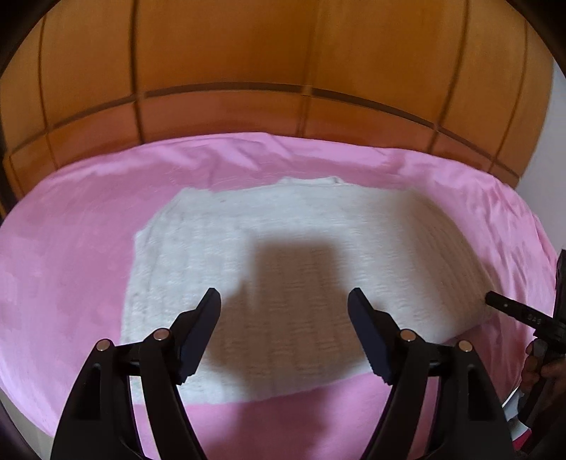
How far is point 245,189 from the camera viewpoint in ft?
0.972

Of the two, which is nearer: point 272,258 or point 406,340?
point 406,340

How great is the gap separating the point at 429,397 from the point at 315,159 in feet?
1.461

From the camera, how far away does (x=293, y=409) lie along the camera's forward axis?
141 millimetres

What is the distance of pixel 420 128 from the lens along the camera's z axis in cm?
44.8

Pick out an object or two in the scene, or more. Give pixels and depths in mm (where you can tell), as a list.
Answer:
- pink bed sheet (71, 248)
- cream ribbed knit garment (290, 248): 223 mm
- wooden panelled headboard (248, 71): 352 mm

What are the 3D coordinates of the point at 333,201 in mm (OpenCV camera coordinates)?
(65, -50, 284)

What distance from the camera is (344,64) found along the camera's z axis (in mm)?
343

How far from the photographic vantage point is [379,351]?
72 mm

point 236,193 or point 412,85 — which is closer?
point 236,193

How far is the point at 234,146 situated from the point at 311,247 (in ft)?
0.955

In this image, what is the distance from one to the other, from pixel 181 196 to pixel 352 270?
0.240m

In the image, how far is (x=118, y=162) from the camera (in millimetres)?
365

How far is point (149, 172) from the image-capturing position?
1.143 feet

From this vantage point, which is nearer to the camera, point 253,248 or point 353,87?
point 253,248

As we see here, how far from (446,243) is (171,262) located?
35.8 cm

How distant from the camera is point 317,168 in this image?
40.3 cm

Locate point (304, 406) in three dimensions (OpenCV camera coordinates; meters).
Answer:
(0.016, 0.139, 0.143)
